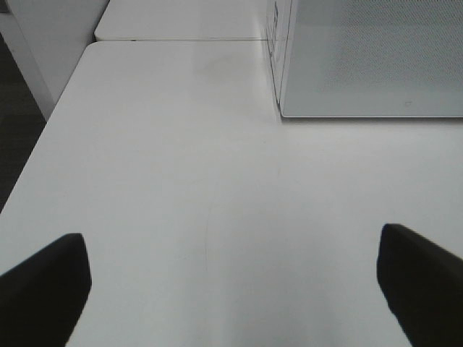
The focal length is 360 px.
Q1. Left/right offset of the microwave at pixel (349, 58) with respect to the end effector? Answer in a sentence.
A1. The left-right offset of the microwave with respect to the end effector is 15.8 cm to the right.

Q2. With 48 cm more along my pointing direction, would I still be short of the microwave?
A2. no

